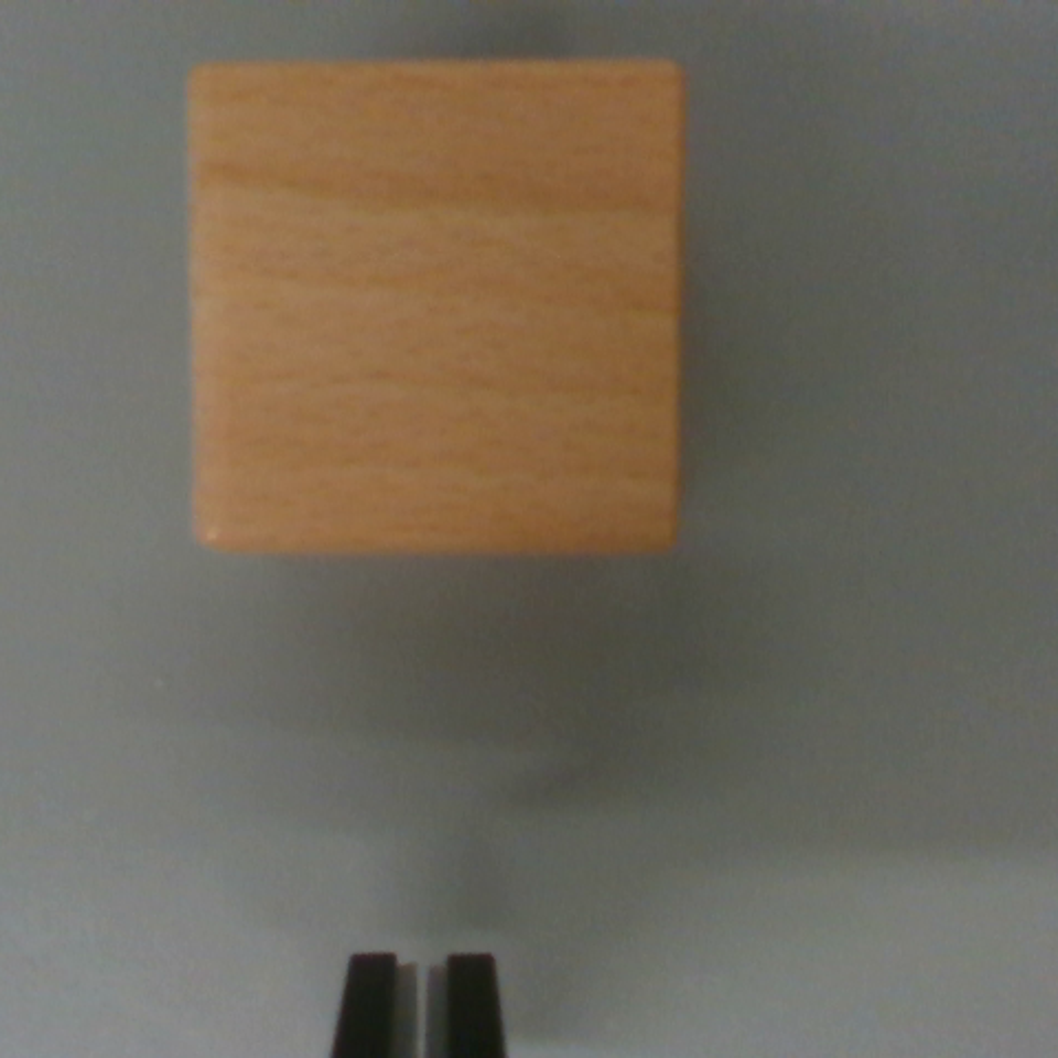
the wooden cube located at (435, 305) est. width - 44 millimetres
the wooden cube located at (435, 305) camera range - 121 millimetres
